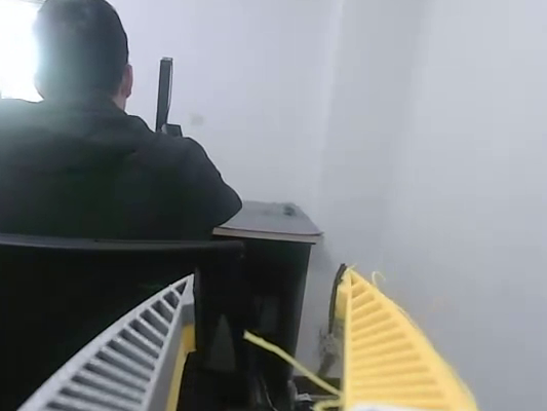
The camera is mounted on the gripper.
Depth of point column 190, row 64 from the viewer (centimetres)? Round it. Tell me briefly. In camera coordinates, point column 190, row 64 has a depth of 171 cm.
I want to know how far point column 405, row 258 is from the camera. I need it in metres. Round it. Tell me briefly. From the lens, point column 405, row 258 is about 1.59 m away.
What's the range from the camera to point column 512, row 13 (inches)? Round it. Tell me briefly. Point column 512, row 13 lies at roughly 45 in from the camera.
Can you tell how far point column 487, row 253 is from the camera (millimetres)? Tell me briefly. The z-distance from the camera to point column 487, row 253 is 1174 mm.
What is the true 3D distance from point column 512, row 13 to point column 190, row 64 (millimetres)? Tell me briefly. Point column 512, row 13 and point column 190, row 64 sit about 1044 mm from each other.
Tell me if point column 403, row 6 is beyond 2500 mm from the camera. No.
